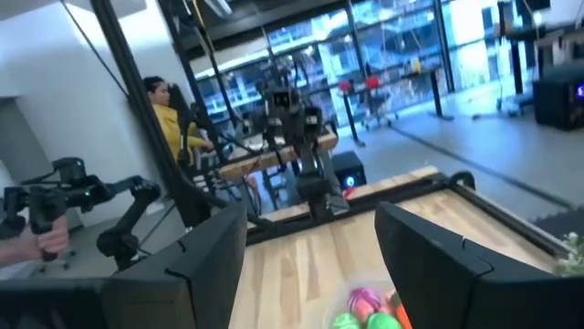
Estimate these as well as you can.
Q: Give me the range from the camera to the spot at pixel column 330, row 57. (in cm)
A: Depth: 437.2 centimetres.
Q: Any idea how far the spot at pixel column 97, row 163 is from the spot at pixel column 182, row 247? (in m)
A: Roughly 4.270 metres.
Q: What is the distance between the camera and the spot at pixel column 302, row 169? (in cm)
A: 80.4 centimetres or so.
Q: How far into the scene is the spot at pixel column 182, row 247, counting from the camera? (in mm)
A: The depth is 70 millimetres.
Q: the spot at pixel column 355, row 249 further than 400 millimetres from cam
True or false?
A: true
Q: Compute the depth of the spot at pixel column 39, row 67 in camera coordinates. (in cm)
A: I'd say 338.1 centimetres.
